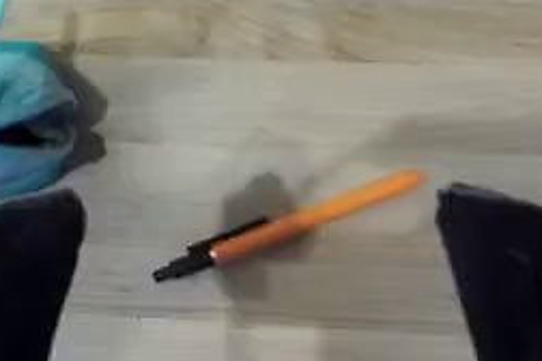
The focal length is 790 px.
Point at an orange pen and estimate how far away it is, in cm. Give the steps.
Location: (261, 235)
Opposite edges: (153, 276), (421, 174)
Size in pixels = sqrt((421 - 153)^2 + (276 - 174)^2) = 287 px
Real size ≈ 14.5 cm
Distance from the camera = focal length * real size / size in pixels = 790 * 14.5 / 287 = 39.9 cm
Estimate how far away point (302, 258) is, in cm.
40.3
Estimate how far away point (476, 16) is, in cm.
40.2
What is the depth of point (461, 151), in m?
0.398
